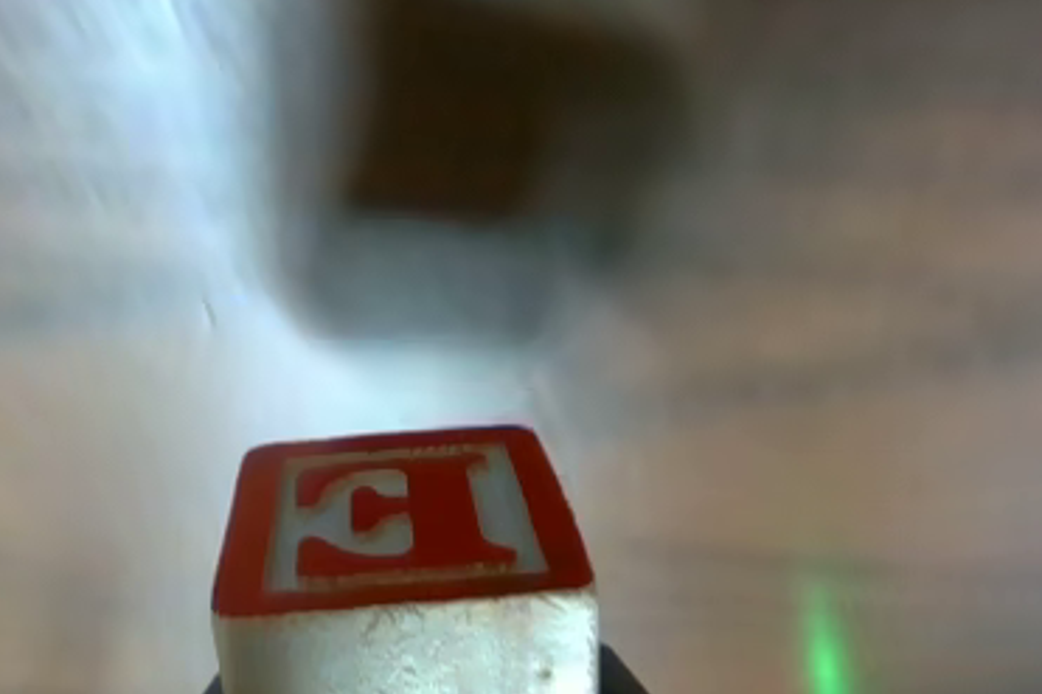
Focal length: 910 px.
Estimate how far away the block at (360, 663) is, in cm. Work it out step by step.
Actual size ≈ 2.9 cm
Opposite edges: (223, 675), (595, 645)
Size in the image = √((595 - 223)² + (675 - 645)²) = 373 px
Distance = focal length × actual size / size in the image = 910 × 2.9 / 373 = 7.1 cm
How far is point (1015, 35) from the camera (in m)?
0.07
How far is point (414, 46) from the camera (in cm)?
7.7
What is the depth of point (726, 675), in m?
0.20
